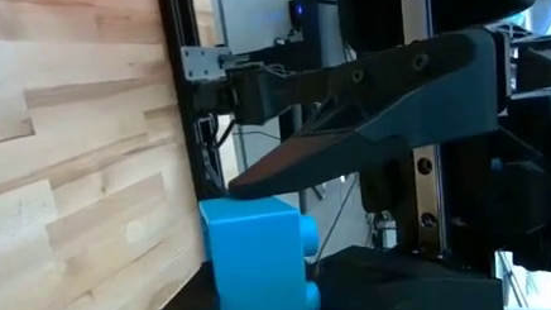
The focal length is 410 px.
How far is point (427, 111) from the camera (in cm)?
11.7
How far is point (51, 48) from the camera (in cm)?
42.0
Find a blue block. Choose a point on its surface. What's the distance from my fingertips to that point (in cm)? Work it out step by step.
Where the fingertips would meet: pixel (261, 276), depth: about 11.0 cm
Blue block: pixel (260, 233), depth: about 8.5 cm
Forward = object depth - fingertip depth = 8.5 - 11.0 = -2.5 cm
Right of the fingertips: about -0.2 cm
Down from the fingertips: about -1.3 cm
Total distance = sqrt(forward^2 + right^2 + down^2) = sqrt((-2.5)^2 + (-0.2)^2 + (-1.3)^2) = 2.8 cm
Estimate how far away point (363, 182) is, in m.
0.174
